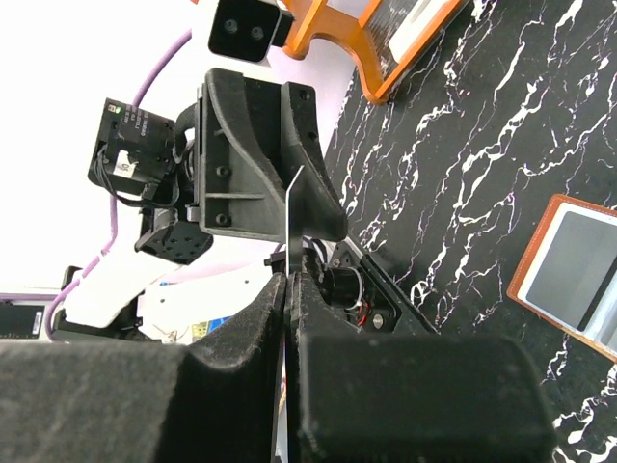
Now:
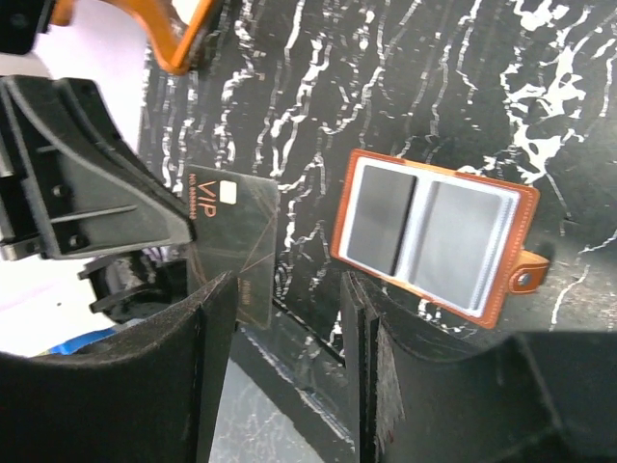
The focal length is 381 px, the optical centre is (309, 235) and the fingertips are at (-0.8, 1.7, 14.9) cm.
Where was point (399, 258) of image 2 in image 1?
[594, 314]
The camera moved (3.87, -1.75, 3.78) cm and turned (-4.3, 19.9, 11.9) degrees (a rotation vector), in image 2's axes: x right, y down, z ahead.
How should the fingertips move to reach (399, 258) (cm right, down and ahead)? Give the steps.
In image 1: (594, 314)
Lens distortion: small, but the shift is too small to rely on once the turn is undone
Depth by eye ≈ 31.3 cm
Right of the camera = (x − centre x) × depth ÷ focal length = (399 − 309) × 31.3 ÷ 381 = 7.4 cm
Down from the camera = (y − centre y) × depth ÷ focal length = (258 − 235) × 31.3 ÷ 381 = 1.9 cm
From the fingertips = (right, down, depth) − fingertips = (7.4, 1.9, 31.3) − (-0.8, 1.7, 14.9) = (8.2, 0.2, 16.4) cm
Is that point where the fingertips would close? no
